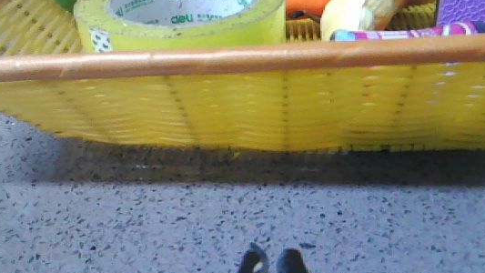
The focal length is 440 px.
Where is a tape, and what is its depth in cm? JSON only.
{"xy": [180, 8], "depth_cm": 28.9}
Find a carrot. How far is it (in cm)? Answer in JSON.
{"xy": [305, 2], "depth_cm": 31.3}
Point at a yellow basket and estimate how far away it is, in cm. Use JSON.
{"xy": [247, 98], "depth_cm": 17.5}
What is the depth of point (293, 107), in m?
0.180
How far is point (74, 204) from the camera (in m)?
0.201
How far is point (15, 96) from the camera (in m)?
0.182
